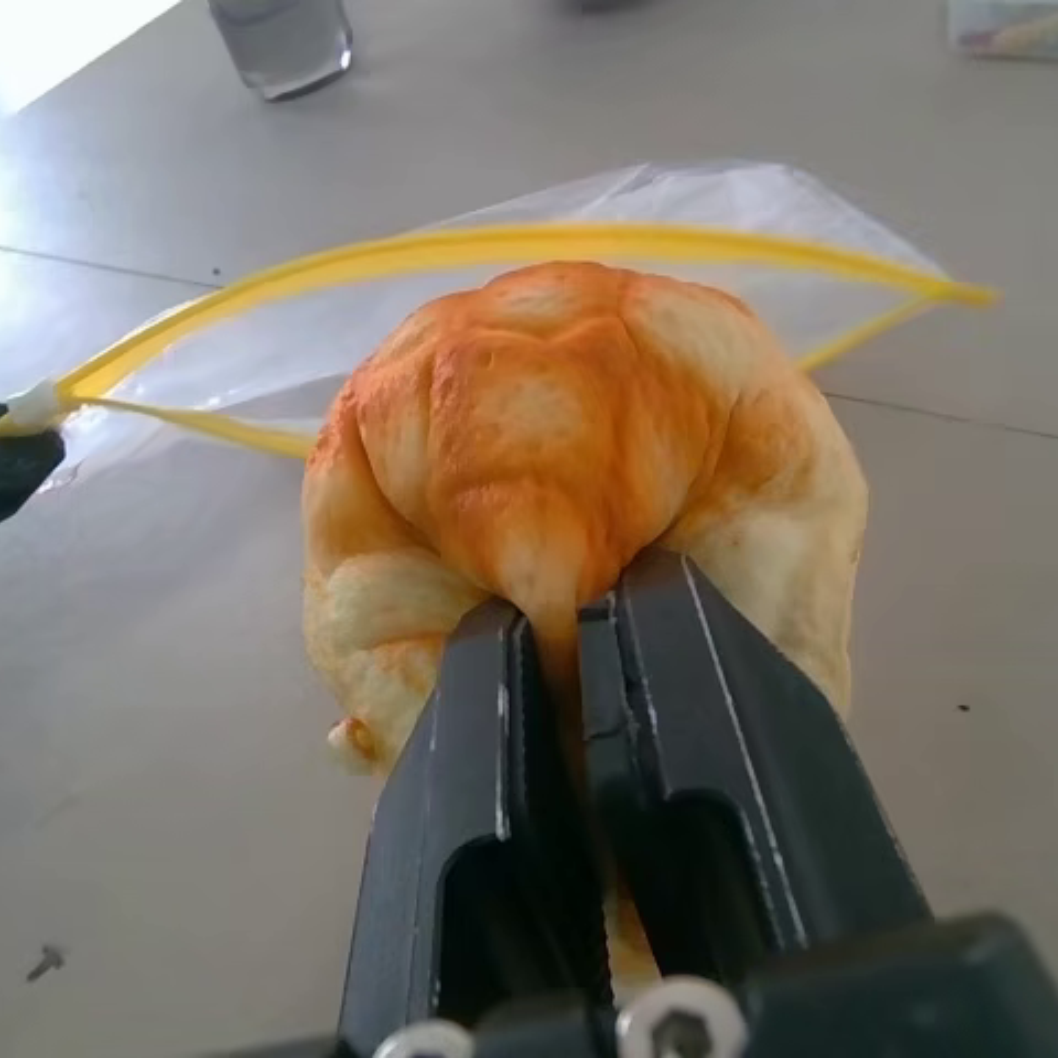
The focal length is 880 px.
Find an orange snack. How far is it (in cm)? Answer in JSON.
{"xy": [567, 472], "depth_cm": 8.8}
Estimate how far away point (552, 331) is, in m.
0.099
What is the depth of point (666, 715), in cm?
6.5
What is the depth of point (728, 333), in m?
0.102
